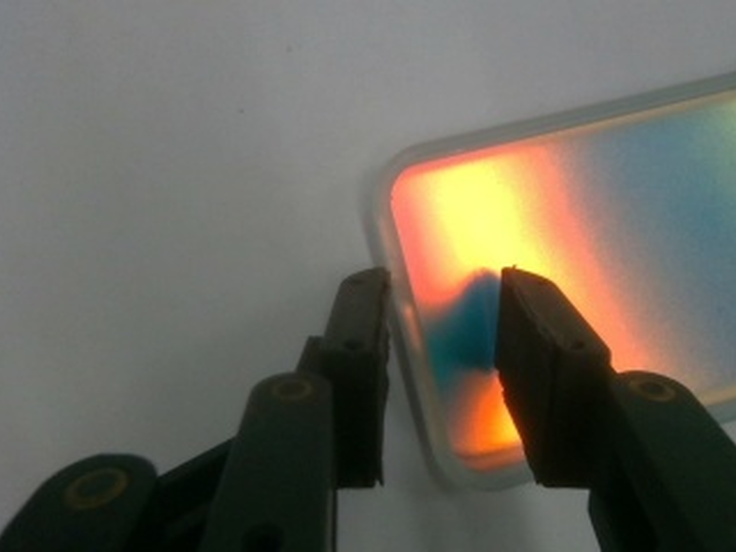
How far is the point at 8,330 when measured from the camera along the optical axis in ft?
0.369

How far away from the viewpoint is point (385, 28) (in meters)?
0.112

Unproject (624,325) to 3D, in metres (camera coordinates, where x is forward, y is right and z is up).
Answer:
(0.112, 0.060, -0.011)

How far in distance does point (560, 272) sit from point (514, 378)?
3.9 cm

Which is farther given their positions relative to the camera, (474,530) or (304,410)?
(474,530)

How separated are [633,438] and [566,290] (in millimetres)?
60

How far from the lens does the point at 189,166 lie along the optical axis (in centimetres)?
11.2

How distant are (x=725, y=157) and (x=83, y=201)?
0.146m

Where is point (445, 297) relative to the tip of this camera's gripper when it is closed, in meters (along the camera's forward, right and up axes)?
(0.000, 0.001, 0.002)

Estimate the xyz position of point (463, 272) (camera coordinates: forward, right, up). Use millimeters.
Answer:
(112, 22, 1)

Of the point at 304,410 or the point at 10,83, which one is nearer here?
the point at 304,410

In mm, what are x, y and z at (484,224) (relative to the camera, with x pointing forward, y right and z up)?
(112, 26, 12)

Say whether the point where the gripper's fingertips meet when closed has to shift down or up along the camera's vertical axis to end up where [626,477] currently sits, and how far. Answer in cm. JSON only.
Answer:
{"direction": "down", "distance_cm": 1.8}

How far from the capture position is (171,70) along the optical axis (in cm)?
11.2

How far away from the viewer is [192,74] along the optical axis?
11.2cm

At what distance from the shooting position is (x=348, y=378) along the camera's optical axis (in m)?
0.070

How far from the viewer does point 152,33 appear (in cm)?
11.2

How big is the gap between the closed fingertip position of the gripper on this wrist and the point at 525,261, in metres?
0.022

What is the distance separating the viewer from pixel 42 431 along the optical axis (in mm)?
112

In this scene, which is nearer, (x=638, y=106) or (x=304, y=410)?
(x=304, y=410)

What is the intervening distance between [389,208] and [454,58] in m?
0.037

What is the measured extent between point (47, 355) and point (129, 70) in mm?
65

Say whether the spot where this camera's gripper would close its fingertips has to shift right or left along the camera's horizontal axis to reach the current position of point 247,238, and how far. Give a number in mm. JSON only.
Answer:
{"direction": "left", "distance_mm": 42}

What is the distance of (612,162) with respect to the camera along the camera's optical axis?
112 mm

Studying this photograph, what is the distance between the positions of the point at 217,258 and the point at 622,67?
103 millimetres
